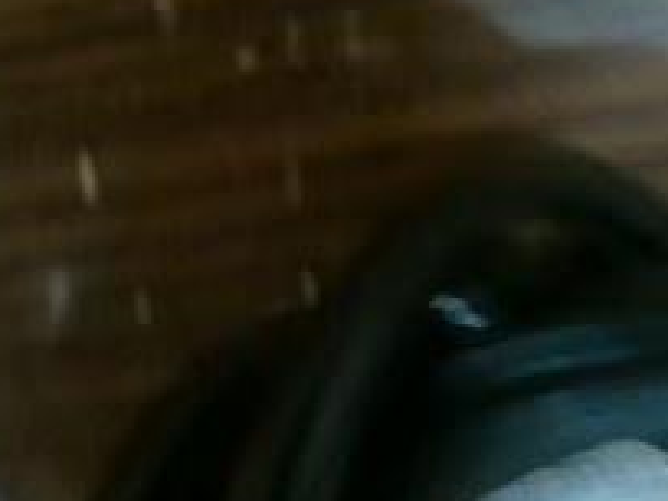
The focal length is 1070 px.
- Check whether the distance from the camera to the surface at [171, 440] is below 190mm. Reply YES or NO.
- YES.
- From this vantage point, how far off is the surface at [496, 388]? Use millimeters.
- The depth is 83mm.
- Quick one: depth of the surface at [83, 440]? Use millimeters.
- Somewhere near 89mm.
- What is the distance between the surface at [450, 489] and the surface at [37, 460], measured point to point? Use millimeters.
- Looks like 35mm.
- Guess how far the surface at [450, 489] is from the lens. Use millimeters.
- Approximately 87mm.
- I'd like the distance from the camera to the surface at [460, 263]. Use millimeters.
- Around 80mm.
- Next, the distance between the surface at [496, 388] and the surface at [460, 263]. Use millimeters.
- Around 11mm.
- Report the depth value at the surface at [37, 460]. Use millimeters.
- The surface at [37, 460] sits about 89mm away.
